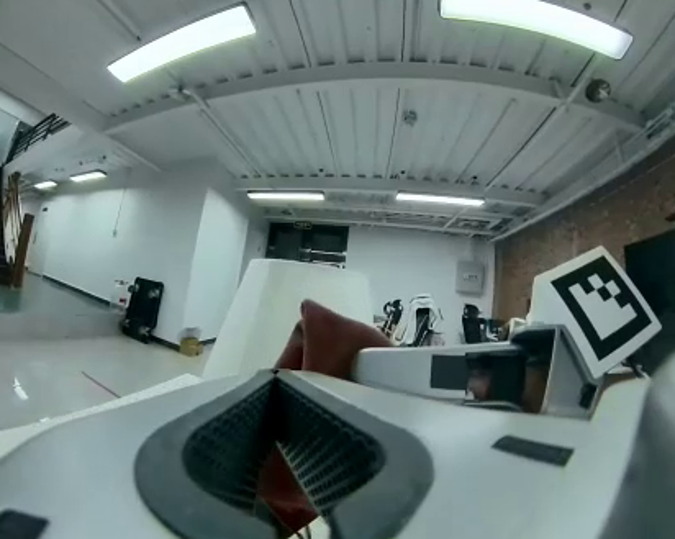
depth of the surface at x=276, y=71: 1.69 m
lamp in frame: Yes
